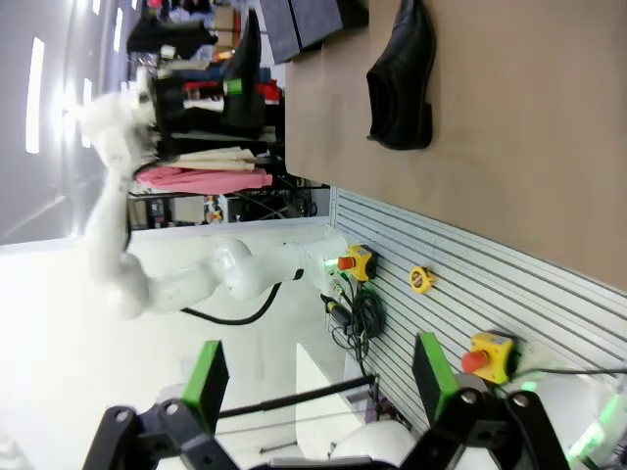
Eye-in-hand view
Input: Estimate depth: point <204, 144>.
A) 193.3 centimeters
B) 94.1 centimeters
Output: A
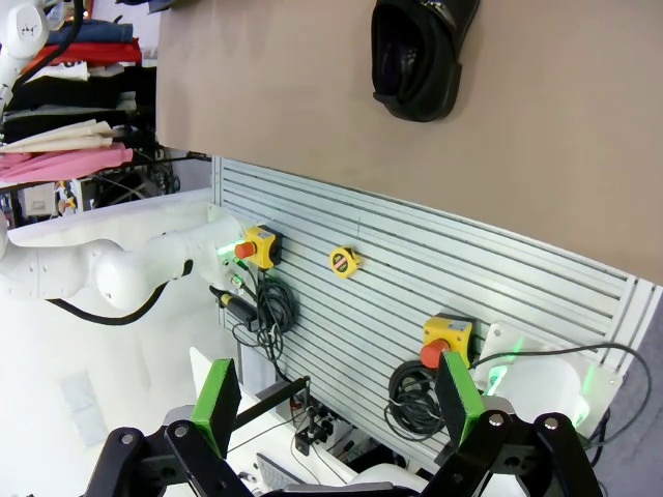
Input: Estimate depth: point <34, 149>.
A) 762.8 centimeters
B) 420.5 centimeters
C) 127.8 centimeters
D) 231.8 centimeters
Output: C
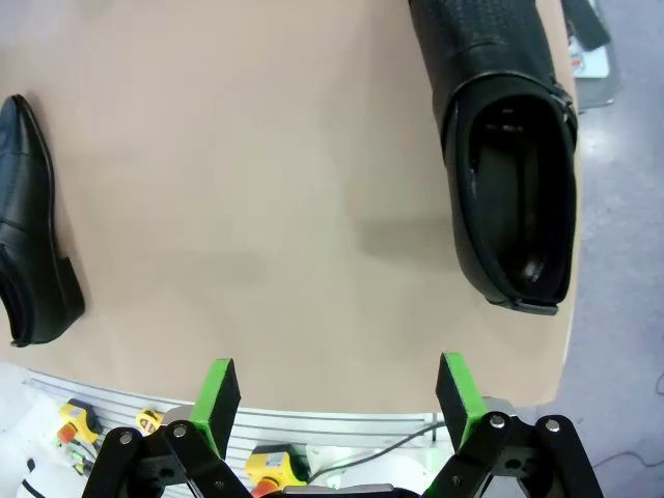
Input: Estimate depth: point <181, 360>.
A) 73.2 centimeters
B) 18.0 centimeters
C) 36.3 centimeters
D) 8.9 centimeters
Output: C
